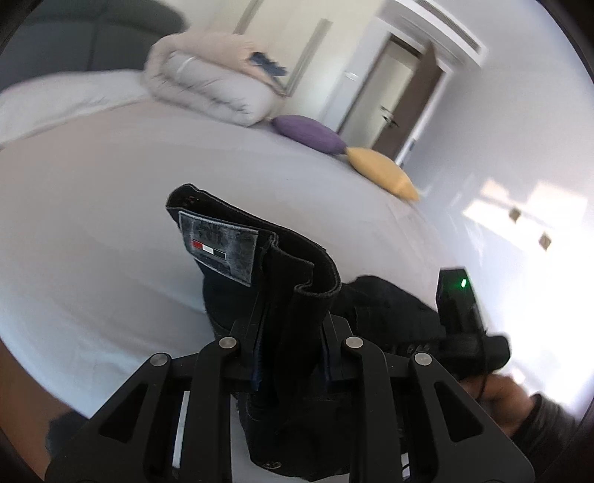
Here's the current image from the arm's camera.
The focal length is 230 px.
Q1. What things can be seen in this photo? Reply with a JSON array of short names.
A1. ["bed", "headboard", "rolled duvet", "purple cushion", "yellow cushion", "dark jeans", "black gripper", "hand", "door", "wall"]

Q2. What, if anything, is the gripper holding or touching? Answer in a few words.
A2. A pair of dark jeans

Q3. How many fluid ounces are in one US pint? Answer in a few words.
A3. 16 US fluid ounces

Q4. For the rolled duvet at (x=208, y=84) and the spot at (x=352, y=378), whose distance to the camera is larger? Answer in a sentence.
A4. That's the rolled duvet at (x=208, y=84).

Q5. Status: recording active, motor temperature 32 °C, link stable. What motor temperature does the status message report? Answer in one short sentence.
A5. The motor temperature is 32 °C.

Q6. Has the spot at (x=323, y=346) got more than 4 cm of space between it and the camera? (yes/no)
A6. Yes.

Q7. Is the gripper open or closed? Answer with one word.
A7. Closed

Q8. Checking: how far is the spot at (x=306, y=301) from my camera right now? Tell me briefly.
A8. Estimated at 7.3 cm.

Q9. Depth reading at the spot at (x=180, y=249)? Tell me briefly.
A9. Approximately 27.6 cm.

